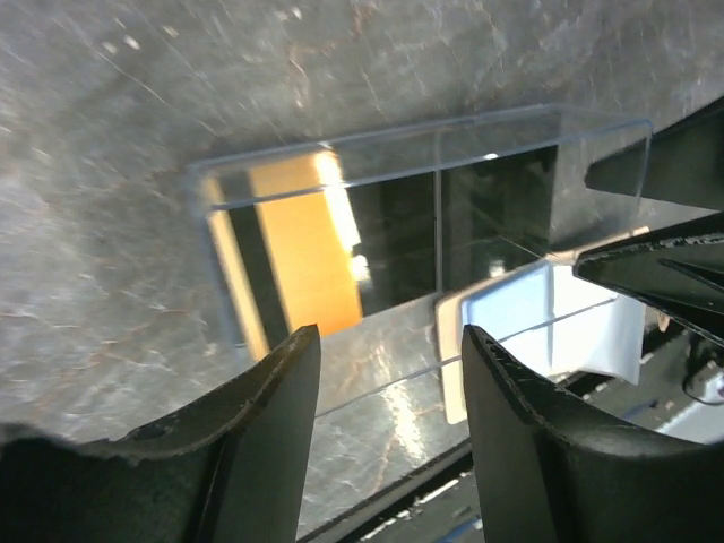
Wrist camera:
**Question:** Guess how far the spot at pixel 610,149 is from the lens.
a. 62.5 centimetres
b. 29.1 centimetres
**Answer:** b

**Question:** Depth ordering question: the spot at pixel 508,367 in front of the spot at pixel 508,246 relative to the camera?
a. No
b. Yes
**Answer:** b

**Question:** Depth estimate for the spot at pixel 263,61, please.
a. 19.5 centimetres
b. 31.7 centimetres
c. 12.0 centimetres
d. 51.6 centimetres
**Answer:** a

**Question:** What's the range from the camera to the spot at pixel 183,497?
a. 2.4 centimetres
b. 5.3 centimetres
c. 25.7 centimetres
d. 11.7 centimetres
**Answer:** b

